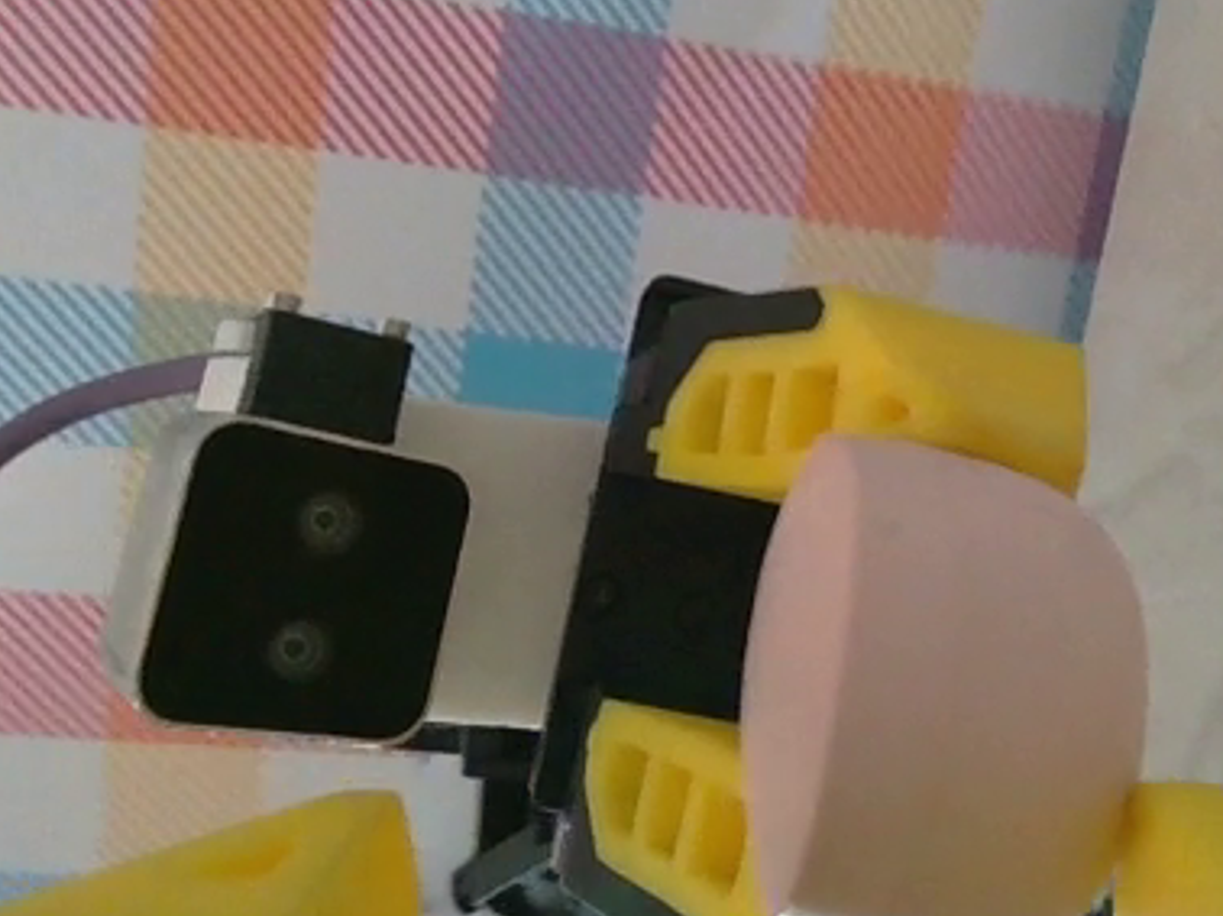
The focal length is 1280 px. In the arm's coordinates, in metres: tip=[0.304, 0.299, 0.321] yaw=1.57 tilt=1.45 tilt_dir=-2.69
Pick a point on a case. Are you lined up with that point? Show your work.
Case: pixel (965, 678)
Spot straight below the gripper: (790, 855)
Error right in the image ≈ 0.014 m
Error up in the image ≈ 0.009 m
Image right, in the arm's axes = (cos(yaw), sin(yaw)) = (cos(1.57), sin(1.57)) = (0.001, 1.000)
Image up, in the arm's axes = (-sin(yaw), cos(yaw)) = (-1.000, 0.001)
Move = error right * image right + error up * image up = 0.014 * (0.001, 1.000) + 0.009 * (-1.000, 0.001) = (-0.009, 0.014) m
Target = tip + move = (0.304, 0.299) + (-0.009, 0.014) = (0.295, 0.313) m
Distance to move = sqrt((-0.009)^2 + 0.014^2) = 0.017 m
Lined up (within 0.02 m)? 0.017 < 0.02, so yes
